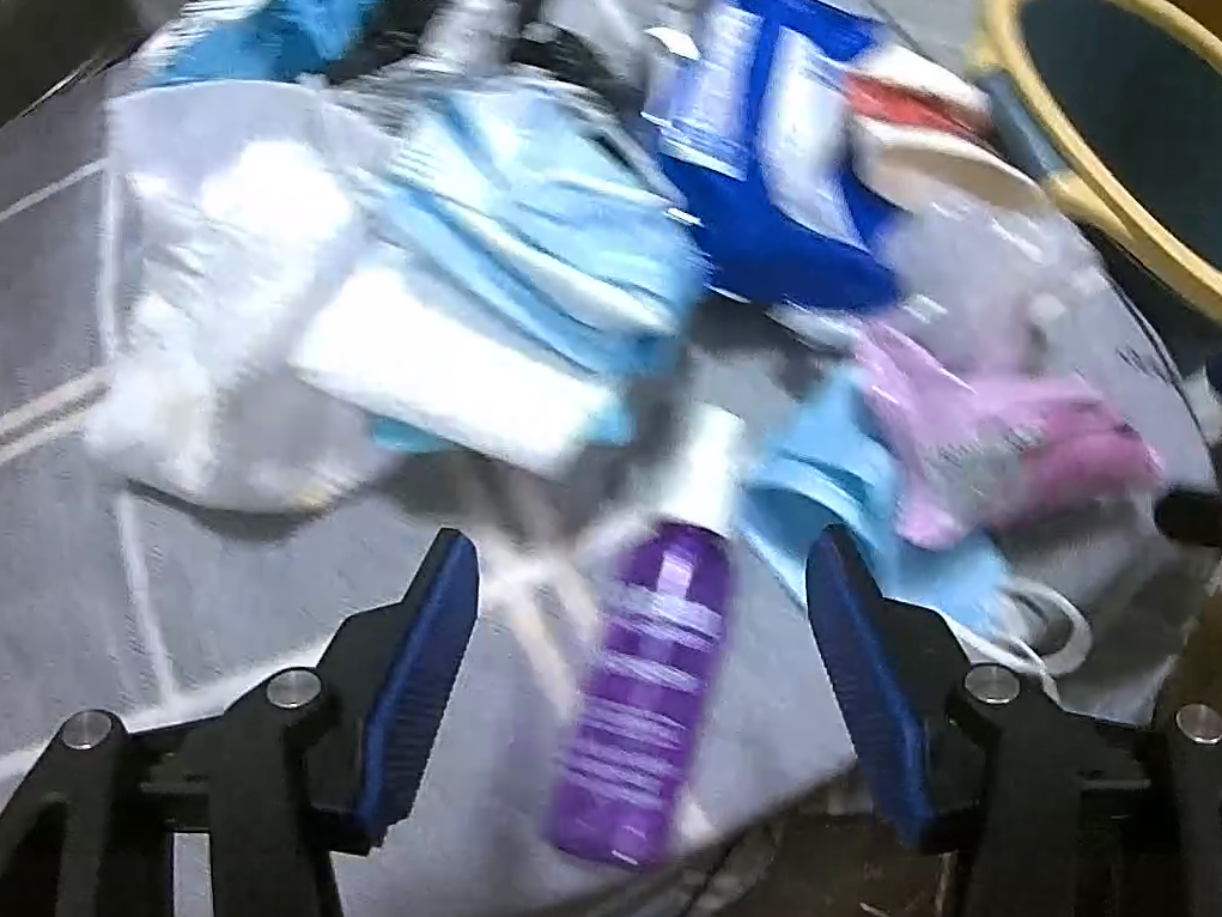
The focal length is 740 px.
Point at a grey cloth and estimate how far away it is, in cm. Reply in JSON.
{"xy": [36, 540], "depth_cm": 18.8}
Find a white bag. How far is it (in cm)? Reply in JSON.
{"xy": [216, 289], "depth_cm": 18.3}
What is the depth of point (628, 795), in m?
0.149
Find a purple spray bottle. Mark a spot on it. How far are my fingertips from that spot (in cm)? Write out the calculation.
Where the fingertips would meet: pixel (634, 559), depth: about 13.1 cm
Purple spray bottle: pixel (646, 660), depth: about 16.5 cm
Forward = object depth - fingertip depth = 16.5 - 13.1 = 3.4 cm
Right of the fingertips: about 0.3 cm
Down from the fingertips: about 3.5 cm
Distance = sqrt(forward^2 + right^2 + down^2) = sqrt(3.4^2 + 0.3^2 + 3.5^2) = 4.9 cm
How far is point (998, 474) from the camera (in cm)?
16.7
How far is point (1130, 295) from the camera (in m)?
0.267
